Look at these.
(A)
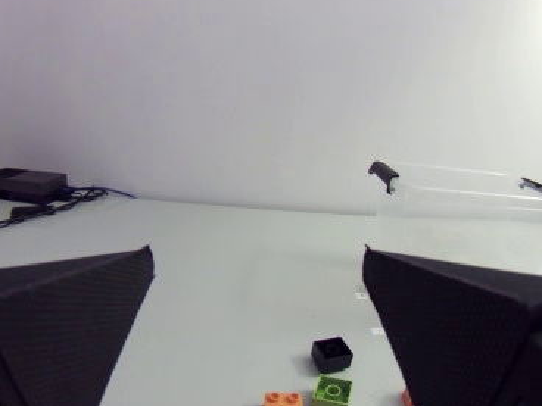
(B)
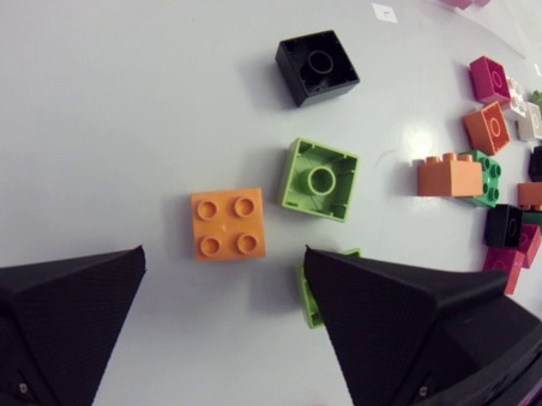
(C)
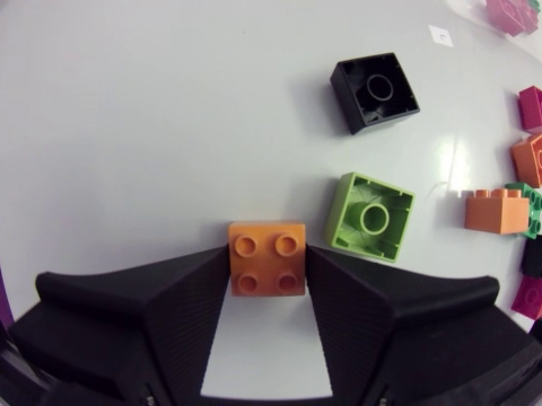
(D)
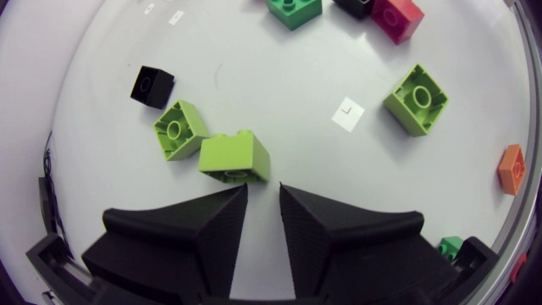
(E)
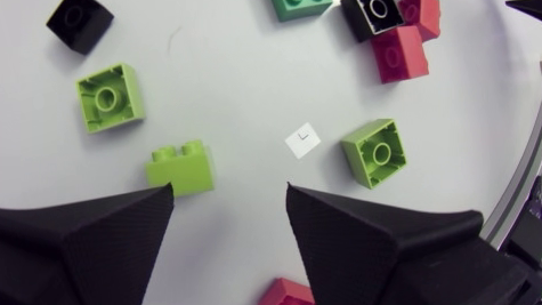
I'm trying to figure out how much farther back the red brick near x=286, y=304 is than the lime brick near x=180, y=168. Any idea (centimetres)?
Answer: The red brick near x=286, y=304 is farther by 3.7 cm.
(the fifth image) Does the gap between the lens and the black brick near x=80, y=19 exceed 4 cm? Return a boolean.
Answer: True
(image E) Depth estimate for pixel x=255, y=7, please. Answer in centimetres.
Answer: The depth is 14.1 cm.
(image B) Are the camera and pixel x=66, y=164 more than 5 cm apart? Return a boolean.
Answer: True
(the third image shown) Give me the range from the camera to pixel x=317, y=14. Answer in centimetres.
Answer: Its depth is about 11.7 cm.
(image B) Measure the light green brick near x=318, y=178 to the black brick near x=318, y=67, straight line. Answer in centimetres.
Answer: That's roughly 5.8 cm.
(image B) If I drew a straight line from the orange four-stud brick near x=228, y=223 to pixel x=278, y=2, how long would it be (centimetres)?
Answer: Around 13.7 cm, point to point.
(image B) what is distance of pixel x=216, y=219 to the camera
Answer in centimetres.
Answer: The camera is 11.5 cm from pixel x=216, y=219.
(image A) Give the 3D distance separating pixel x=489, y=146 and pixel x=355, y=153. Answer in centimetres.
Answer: I get 40.6 cm.
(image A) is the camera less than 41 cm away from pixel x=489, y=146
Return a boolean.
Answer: False
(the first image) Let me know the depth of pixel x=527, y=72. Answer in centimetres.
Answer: It's 70.8 cm away.
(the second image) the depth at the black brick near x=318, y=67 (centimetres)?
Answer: That's 12.7 cm.
